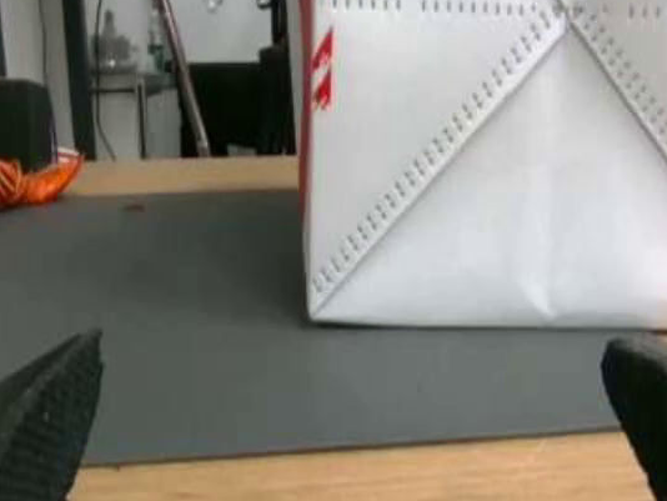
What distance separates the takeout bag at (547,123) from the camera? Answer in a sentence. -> The depth is 242 millimetres.
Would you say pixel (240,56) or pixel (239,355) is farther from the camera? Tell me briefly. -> pixel (240,56)
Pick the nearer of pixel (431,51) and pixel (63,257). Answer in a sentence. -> Pixel (431,51) is closer to the camera.
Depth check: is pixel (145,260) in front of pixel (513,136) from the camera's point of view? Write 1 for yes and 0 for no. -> 0
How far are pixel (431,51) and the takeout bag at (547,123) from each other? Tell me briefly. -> 50 millimetres or so.
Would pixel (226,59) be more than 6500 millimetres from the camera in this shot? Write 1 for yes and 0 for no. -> 0
